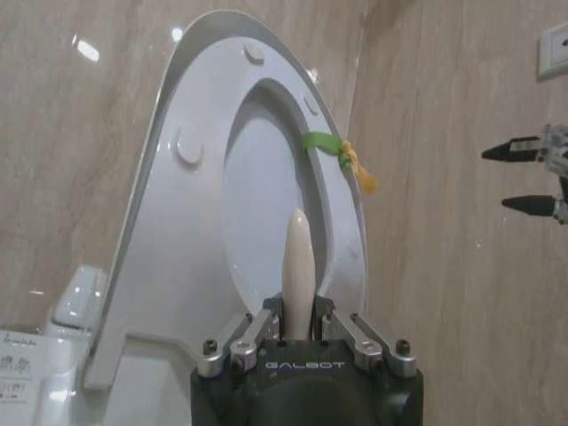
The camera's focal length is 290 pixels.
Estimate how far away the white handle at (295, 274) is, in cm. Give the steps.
Physical span ≈ 2.1 cm
Edge pixels: (282, 274), (315, 274)
Apparent span = 315 − 282 = 33 px
Depth = focal length × physical span ÷ apparent span = 290 × 2.1 ÷ 33 = 18.5 cm
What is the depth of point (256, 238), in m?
0.468
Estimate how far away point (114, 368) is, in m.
0.296
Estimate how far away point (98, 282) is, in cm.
44.8
